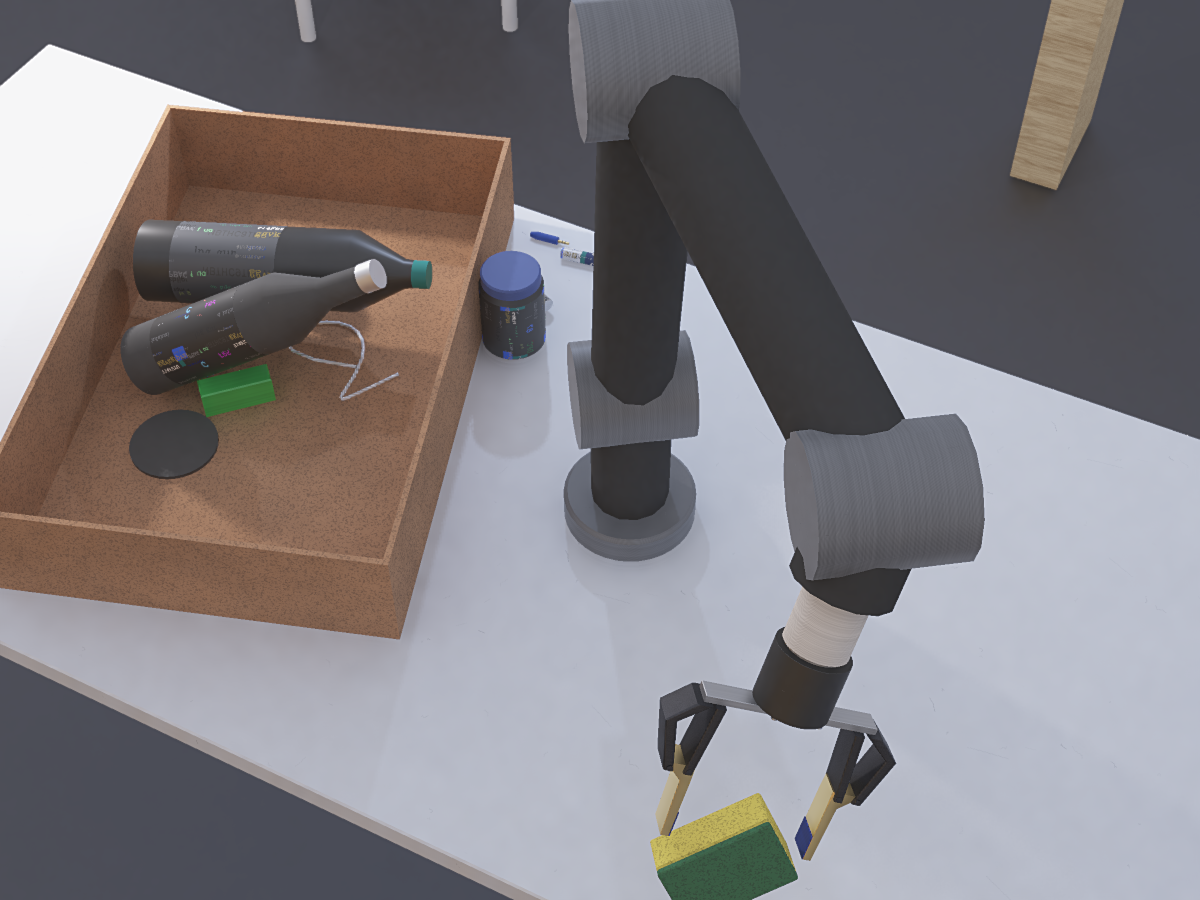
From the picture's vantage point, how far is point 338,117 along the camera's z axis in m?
3.086

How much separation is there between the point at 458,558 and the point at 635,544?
0.583 ft

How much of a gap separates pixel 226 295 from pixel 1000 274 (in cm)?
150.7

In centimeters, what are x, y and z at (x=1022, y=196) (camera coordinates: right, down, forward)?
(72.5, -43.5, 295.0)

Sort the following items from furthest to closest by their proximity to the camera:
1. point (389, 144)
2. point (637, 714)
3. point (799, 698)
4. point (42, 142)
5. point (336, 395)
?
point (42, 142), point (389, 144), point (336, 395), point (637, 714), point (799, 698)

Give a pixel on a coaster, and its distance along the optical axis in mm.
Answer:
[173,444], 1788 mm

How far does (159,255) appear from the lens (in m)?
1.815

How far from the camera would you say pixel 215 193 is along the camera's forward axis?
80.52 inches

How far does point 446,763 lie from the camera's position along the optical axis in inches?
61.19

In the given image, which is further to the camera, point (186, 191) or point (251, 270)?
point (186, 191)

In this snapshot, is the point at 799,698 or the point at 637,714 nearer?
the point at 799,698

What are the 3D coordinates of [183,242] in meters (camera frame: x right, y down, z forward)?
(-0.440, -0.219, 1.815)

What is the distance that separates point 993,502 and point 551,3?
1873 millimetres

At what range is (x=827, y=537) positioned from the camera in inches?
43.21

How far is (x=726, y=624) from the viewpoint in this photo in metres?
1.651

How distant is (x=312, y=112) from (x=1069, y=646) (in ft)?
6.306

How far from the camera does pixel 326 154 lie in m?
1.983

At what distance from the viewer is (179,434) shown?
1.797m
